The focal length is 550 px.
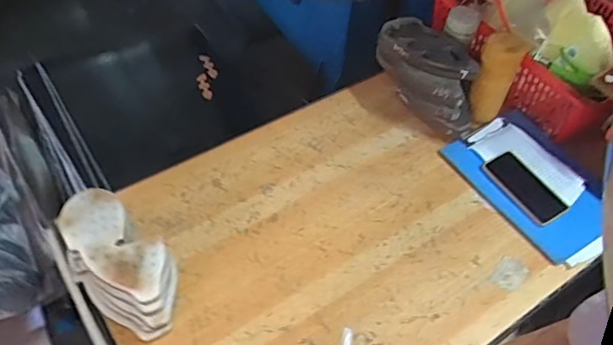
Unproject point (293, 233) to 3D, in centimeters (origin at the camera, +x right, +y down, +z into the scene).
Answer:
(-2.4, 11.2, 101.3)

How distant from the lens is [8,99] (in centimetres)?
187.9

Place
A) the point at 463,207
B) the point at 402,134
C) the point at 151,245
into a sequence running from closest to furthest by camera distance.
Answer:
the point at 151,245, the point at 463,207, the point at 402,134

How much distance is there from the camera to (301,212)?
1042 millimetres

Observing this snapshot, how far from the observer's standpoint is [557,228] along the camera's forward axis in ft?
3.363

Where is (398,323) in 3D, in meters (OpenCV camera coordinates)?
(0.150, 0.246, 0.907)

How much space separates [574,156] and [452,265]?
1.309 feet

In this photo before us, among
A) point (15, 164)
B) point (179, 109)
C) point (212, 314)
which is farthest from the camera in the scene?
point (179, 109)

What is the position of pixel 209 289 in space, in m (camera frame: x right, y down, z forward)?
(-0.162, 0.196, 0.929)

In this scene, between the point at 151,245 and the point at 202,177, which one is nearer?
the point at 151,245

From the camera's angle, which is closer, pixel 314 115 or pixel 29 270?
pixel 314 115

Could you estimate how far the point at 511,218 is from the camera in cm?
104.2

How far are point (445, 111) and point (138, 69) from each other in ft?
4.702

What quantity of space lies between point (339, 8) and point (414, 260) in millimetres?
964

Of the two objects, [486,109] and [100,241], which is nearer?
[100,241]

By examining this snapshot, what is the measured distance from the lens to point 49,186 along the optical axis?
164.6 cm

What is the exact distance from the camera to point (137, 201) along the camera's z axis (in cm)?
103.6

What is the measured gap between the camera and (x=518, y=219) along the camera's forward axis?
104.0 centimetres

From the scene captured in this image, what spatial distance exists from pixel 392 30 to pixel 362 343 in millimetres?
620

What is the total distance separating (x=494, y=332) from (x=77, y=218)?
2.225ft

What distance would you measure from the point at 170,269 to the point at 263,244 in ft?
0.732

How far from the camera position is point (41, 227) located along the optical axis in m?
1.513

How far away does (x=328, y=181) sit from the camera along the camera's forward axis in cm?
109.2
